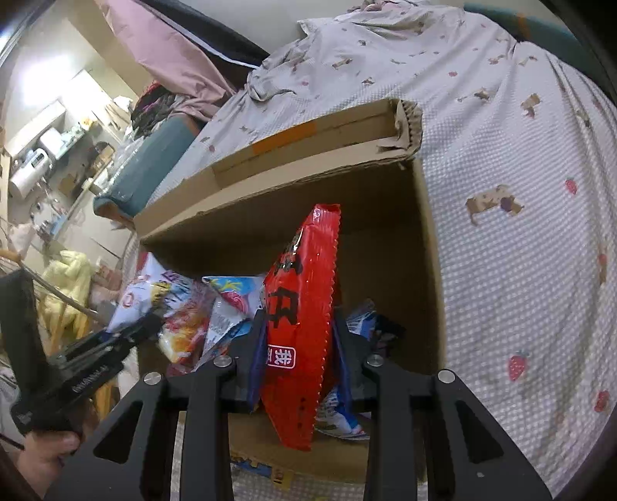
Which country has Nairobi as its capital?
Kenya
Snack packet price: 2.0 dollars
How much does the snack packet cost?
The snack packet costs 2.0 dollars.
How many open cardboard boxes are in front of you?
Just one
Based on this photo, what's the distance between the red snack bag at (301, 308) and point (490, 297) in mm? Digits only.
183
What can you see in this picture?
My gripper has a shiny red packet over an open cardboard box with other colourful packages in it, resting on a white patterned cloth in a cluttered room.
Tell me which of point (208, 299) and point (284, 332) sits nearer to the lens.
point (284, 332)
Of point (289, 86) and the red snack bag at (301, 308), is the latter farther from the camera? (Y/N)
N
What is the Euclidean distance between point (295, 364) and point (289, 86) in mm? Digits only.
837
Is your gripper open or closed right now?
It's partly closed, with a red packet between its fingers.
